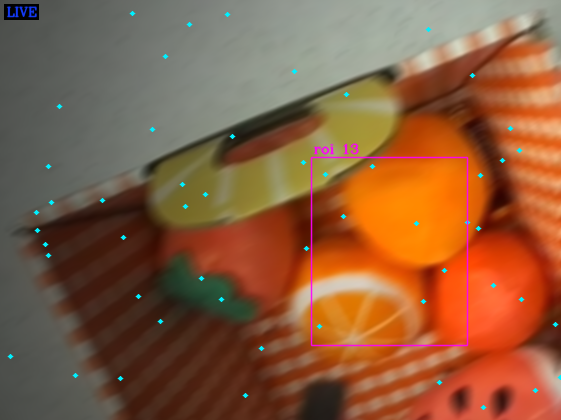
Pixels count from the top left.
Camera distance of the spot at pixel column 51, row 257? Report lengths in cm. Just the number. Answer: 30.3
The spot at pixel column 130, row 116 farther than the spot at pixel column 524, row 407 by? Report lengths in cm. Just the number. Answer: 6.1
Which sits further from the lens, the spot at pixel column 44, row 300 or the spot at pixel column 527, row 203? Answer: spot at pixel column 44, row 300
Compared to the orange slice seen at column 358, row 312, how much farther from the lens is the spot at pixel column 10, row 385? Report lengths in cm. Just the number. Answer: 8.2
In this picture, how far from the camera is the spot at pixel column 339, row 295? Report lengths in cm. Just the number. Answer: 34.0
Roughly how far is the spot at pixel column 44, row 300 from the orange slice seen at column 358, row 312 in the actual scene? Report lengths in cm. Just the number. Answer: 15.1
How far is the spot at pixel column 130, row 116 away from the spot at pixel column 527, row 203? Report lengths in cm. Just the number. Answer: 16.9
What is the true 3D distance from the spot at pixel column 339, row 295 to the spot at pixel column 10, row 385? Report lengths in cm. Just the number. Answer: 17.3
